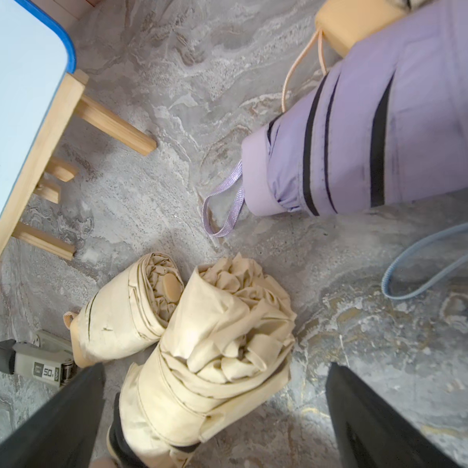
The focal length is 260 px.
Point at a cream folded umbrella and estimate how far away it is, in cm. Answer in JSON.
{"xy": [223, 316], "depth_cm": 13.1}
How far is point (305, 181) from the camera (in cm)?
13.1
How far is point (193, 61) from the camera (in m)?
0.248
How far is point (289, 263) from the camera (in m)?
0.175
